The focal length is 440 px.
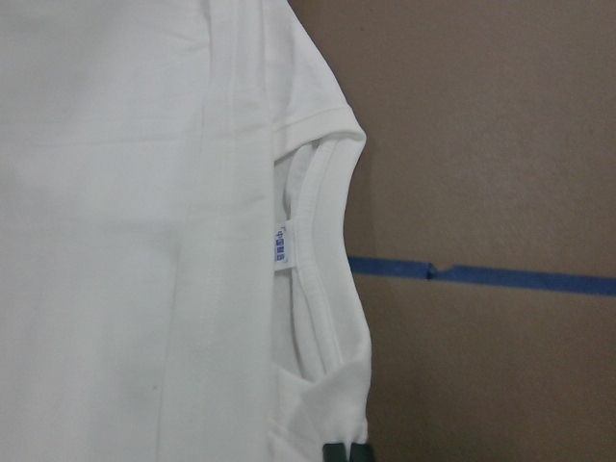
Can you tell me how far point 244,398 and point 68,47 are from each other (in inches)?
11.93

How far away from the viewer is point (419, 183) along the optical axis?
26.1 cm

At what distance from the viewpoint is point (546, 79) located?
0.286 meters

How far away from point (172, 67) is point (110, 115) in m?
0.054

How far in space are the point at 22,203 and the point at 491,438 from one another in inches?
11.52

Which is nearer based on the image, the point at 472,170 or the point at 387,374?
the point at 387,374

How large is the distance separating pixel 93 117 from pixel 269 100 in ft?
0.416

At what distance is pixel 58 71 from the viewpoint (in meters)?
0.328

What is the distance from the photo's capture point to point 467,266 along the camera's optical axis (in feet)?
0.771

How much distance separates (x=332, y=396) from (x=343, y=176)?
11.7 centimetres

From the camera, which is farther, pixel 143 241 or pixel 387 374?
pixel 143 241

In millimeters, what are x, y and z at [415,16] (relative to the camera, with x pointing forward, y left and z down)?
(324, -77, -155)

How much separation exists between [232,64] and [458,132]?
0.151 meters

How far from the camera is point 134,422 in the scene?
0.704 ft

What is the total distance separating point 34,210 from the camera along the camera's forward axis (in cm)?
27.4

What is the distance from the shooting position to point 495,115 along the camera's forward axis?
10.92 inches

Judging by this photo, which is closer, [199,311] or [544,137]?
[199,311]

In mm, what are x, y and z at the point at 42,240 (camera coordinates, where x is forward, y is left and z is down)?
(265, 159, 6)

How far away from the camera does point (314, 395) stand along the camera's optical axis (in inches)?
6.57

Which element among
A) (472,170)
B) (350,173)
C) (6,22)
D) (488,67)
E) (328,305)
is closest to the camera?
(328,305)

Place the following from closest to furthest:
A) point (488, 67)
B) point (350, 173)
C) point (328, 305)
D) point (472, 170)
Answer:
point (328, 305), point (350, 173), point (472, 170), point (488, 67)

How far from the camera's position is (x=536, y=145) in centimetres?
26.4

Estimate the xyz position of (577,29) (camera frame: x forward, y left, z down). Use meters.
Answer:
(0.302, -0.183, -0.137)
